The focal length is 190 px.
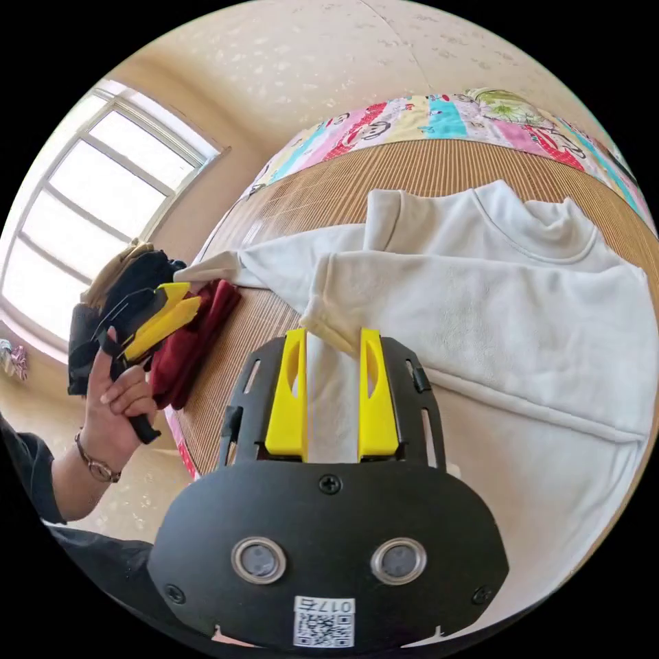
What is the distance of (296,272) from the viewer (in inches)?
10.73

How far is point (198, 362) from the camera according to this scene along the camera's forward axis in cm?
35.2

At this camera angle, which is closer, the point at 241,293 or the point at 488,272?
the point at 488,272

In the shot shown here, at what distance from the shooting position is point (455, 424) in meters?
0.12

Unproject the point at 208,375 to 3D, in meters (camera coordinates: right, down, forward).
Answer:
(-0.244, 0.083, 0.336)

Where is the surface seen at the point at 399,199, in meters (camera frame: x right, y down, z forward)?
(0.091, -0.176, 0.204)

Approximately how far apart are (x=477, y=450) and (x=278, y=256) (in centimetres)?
37.0

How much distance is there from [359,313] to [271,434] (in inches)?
5.99

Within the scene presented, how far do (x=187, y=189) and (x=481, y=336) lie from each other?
164.5 centimetres

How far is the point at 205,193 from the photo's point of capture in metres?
0.95

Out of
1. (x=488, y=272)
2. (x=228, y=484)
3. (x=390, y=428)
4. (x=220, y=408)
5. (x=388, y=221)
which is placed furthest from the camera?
(x=220, y=408)

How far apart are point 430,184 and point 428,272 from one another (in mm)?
199

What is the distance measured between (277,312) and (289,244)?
0.12 m

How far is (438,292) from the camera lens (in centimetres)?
16.0

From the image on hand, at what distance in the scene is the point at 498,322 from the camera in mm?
127

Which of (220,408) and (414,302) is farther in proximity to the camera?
(220,408)

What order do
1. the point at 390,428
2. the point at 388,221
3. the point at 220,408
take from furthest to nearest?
1. the point at 220,408
2. the point at 388,221
3. the point at 390,428

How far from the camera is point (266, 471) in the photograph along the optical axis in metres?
0.05

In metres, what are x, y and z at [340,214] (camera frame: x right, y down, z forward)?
(0.019, -0.211, 0.299)

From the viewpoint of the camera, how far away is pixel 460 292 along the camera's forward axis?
0.494ft

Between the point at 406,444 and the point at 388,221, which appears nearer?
the point at 406,444

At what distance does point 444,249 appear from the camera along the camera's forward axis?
17.2 centimetres

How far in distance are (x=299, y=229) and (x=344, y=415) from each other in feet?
1.13
